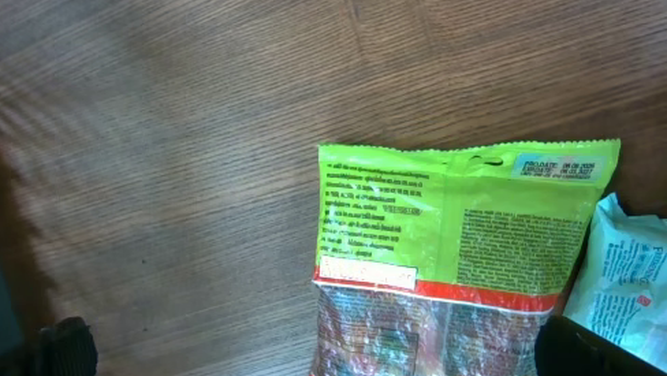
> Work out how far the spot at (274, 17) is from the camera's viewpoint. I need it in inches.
It's roughly 9.7 inches from the lens.
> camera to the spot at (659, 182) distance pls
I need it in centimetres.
Somewhere near 23.7 centimetres.
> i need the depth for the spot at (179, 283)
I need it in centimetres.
Roughly 27.4 centimetres from the viewpoint.
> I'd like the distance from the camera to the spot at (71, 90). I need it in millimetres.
Roughly 265 millimetres.
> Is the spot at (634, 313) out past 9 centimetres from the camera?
yes
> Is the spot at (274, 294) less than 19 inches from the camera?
yes
